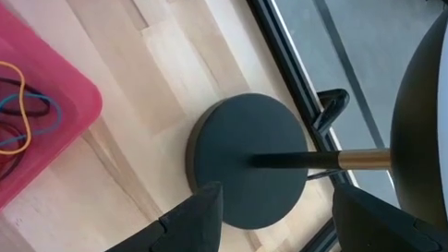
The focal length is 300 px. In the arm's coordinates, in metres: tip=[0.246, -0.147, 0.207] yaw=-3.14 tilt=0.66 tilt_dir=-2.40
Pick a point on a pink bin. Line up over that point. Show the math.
Pink bin: pixel (11, 44)
Spot straight below the gripper: (156, 177)
Gap right in the image ≈ -0.120 m
Gap up in the image ≈ 0.109 m
Image right, in the arm's axes = (cos(yaw), sin(yaw)) = (cos(-3.14), sin(-3.14)) = (-1.000, -0.002)
Image up, in the arm's axes = (-sin(yaw), cos(yaw)) = (0.002, -1.000)
Move = gap right * image right + gap up * image up = -0.120 * (-1.000, -0.002) + 0.109 * (0.002, -1.000) = (0.120, -0.109) m
Target = tip + move = (0.246, -0.147) + (0.120, -0.109) = (0.366, -0.256) m
Distance to move = sqrt(0.120^2 + (-0.109)^2) = 0.162 m
Lined up already (within 0.02 m)? 0.162 >= 0.02, so no
